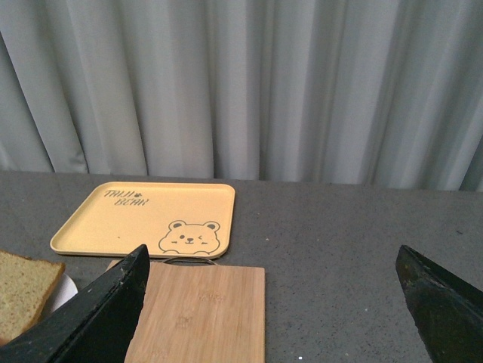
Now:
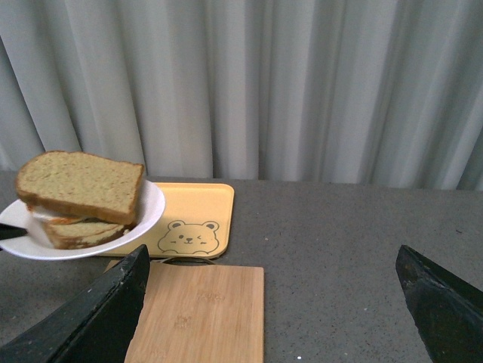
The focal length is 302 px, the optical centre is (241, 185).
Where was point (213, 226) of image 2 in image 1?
[214, 226]
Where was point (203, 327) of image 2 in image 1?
[204, 327]
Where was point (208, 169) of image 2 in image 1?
[209, 169]
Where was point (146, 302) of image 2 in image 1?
[147, 302]
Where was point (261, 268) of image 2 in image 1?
[262, 269]
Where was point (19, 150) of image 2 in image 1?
[20, 149]
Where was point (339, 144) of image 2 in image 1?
[340, 144]
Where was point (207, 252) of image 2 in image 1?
[208, 253]
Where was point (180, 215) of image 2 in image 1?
[181, 216]
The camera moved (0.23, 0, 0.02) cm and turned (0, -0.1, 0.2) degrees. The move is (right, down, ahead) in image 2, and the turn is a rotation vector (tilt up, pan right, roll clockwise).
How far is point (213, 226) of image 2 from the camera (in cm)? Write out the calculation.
Match in image 1: (214, 226)
Lens distortion: small
With the camera's turn undone = (214, 226) rotated by (0, 0.1, -0.2) degrees = (215, 226)
Shift in x = 215 - 213 = 2 px, too small to triangulate
Depth by eye ≈ 56.0 cm
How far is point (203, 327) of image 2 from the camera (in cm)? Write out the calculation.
Match in image 1: (204, 327)
Lens distortion: small
With the camera's turn undone = (204, 327) rotated by (0, 0.1, -0.2) degrees = (205, 327)
Shift in x = 205 - 203 = 2 px, too small to triangulate
Depth by eye ≈ 36.2 cm
